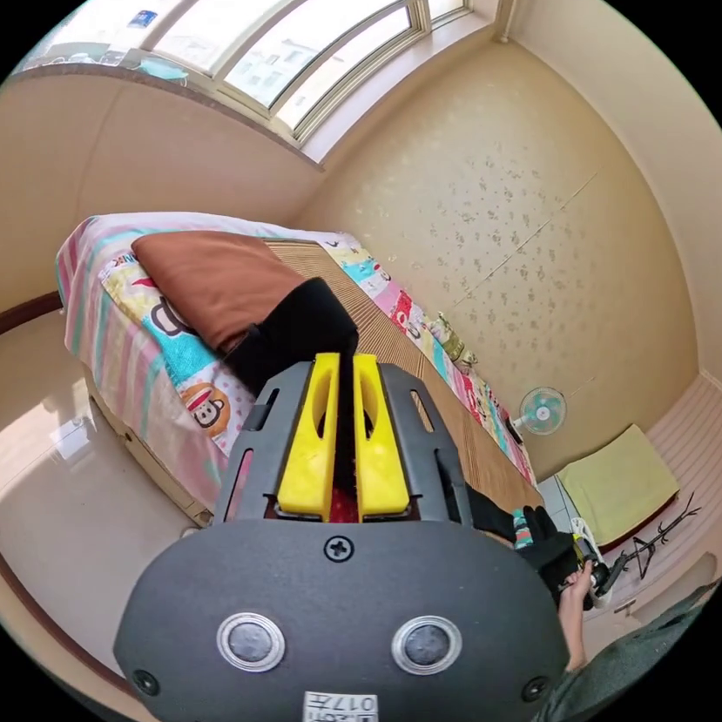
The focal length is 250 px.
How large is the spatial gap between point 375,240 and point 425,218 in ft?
1.515

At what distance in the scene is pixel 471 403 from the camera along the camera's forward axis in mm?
1537

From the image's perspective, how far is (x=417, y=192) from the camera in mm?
1704

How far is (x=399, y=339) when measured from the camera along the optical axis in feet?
4.148

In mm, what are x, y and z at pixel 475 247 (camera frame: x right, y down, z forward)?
(938, -908, 1747)

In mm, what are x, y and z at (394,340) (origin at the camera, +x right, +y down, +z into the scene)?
(168, -98, 1204)

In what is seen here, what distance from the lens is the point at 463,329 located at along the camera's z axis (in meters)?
2.018

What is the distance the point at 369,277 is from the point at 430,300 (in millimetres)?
657

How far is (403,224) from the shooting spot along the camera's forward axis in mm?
1840

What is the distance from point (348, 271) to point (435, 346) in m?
0.812

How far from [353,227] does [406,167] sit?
2.300 feet

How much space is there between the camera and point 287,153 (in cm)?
128.1

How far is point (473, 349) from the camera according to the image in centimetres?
205.1

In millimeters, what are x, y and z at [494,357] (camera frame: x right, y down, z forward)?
(1194, -29, 2023)

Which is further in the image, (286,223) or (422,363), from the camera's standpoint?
(286,223)

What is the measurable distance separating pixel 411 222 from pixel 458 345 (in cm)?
107.7

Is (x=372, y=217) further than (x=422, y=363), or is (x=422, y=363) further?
(x=372, y=217)

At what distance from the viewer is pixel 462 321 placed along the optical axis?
2.000 m

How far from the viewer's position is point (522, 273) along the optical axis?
1.702m

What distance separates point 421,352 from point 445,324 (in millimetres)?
661
